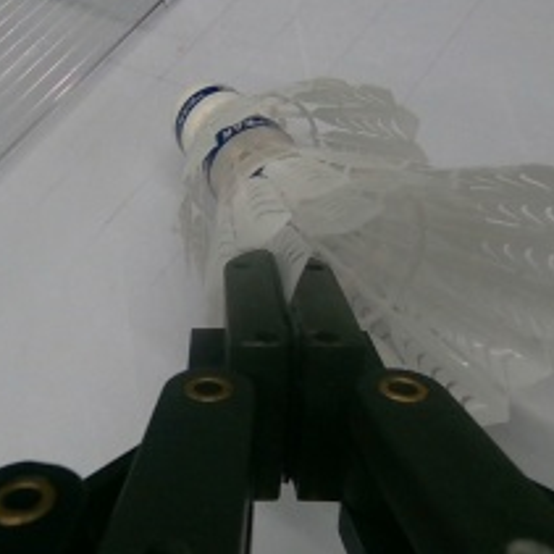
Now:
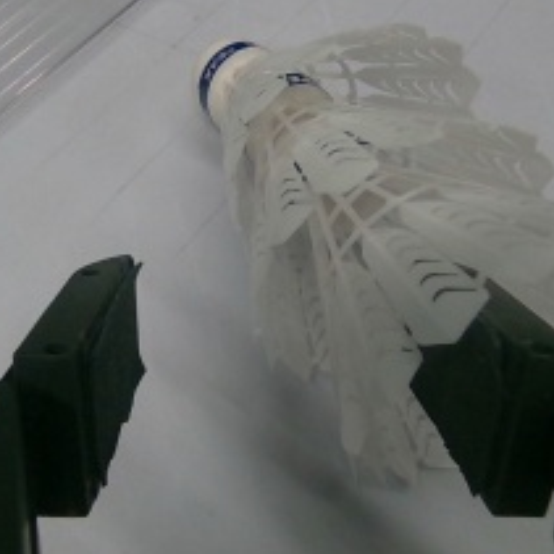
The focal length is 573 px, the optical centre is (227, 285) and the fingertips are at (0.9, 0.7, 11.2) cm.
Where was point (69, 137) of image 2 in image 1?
[65, 173]
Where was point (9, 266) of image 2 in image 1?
[13, 296]
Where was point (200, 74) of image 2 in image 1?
[176, 117]
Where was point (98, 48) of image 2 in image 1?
[92, 85]
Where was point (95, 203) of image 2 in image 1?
[87, 234]
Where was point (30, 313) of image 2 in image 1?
[31, 338]
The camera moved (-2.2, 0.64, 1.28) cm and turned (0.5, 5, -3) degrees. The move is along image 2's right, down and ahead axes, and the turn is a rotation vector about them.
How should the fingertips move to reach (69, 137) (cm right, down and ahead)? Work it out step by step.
In image 1: (65, 173)
Lens distortion: small
Corrected for the turn = (65, 173) rotated by (-0.5, -5, 3) degrees = (16, 165)
Parallax in x = 16 - 69 = -53 px
Pixels from centre = 16 - 227 = -211 px
Depth = (focal length * move right - pixels from centre * move ahead) / parallax = (573 * (-2.2) - (-211) * 1.28) / (-53) = (-1260.6 - (-270.08)) / (-53) = -990.52 / (-53) = 18.7 cm
Right of the camera = (x - centre x) * depth / focal length = (69 - 227) * 18.7 / 573 = -5.2 cm
Down from the camera = (y - centre y) * depth / focal length = (137 - 285) * 18.7 / 573 = -4.8 cm
From the fingertips = (right, down, depth) - fingertips = (-5.2, -4.8, 18.7) - (0.9, 0.7, 11.2) = (-6.1, -5.5, 7.5) cm
Would closing now pinch that exact spot? no
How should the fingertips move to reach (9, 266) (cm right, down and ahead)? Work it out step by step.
In image 1: (13, 296)
Lens distortion: small
Corrected for the turn = (13, 296) rotated by (-0.5, -5, 3) degrees = (-46, 289)
Parallax in x = -46 - 9 = -55 px
Pixels from centre = -46 - 227 = -273 px
Depth = (focal length * move right - pixels from centre * move ahead) / parallax = (573 * (-2.2) - (-273) * 1.28) / (-55) = (-1260.6 - (-349.44)) / (-55) = -911.16 / (-55) = 16.6 cm
Right of the camera = (x - centre x) * depth / focal length = (9 - 227) * 16.6 / 573 = -6.3 cm
Down from the camera = (y - centre y) * depth / focal length = (266 - 285) * 16.6 / 573 = -0.6 cm
From the fingertips = (right, down, depth) - fingertips = (-6.3, -0.6, 16.6) - (0.9, 0.7, 11.2) = (-7.2, -1.3, 5.4) cm
Would closing now pinch that exact spot? no
